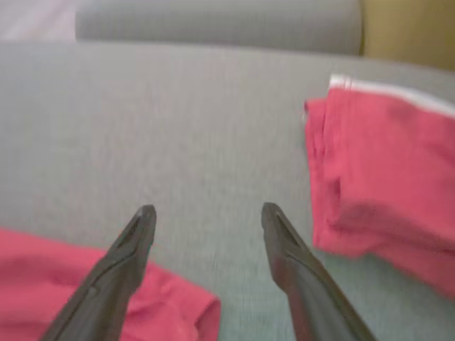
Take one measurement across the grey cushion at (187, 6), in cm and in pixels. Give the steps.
Physical size ≈ 51.7 cm
Edge pixels: (81, 1), (360, 16)
Size in the image = √((360 - 81)² + (16 - 1)²) = 279 px
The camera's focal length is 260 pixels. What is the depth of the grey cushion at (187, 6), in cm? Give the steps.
Distance = focal length · physical size / size in the image = 260 · 51.7 / 279 = 48.2 cm
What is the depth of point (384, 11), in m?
0.41
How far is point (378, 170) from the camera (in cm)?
16.4
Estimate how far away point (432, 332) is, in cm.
15.7
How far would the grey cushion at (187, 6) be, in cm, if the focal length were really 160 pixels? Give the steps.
Distance = focal length · physical size / size in the image = 160 · 51.7 / 279 = 29.6 cm
